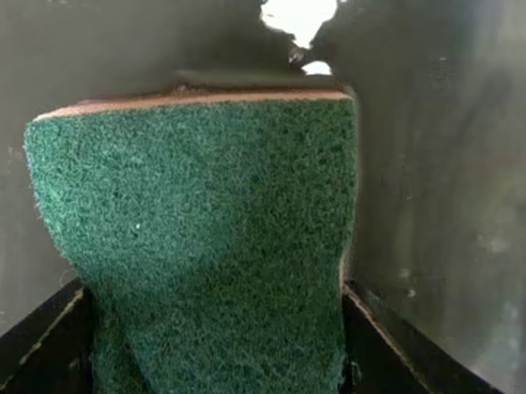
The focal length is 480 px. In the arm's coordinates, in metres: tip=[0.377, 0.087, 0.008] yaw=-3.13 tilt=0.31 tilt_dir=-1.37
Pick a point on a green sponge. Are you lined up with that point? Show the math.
Green sponge: pixel (196, 184)
Where the gripper would land: (212, 304)
Gap right in the image: about -0.001 m
Gap up in the image: about 0.030 m
Image right, in the arm's axes = (cos(yaw), sin(yaw)) = (cos(-3.13), sin(-3.13)) = (-1.000, -0.012)
Image up, in the arm's axes = (-sin(yaw), cos(yaw)) = (0.012, -1.000)
Move = gap right * image right + gap up * image up = -0.001 * (-1.000, -0.012) + 0.030 * (0.012, -1.000) = (0.001, -0.030) m
New position = tip + move = (0.377, 0.087) + (0.001, -0.030) = (0.378, 0.057) m
Length of the move = sqrt(0.001^2 + (-0.030)^2) = 0.030 m
Lined up (within 0.02 m)? 0.030 >= 0.02, so no
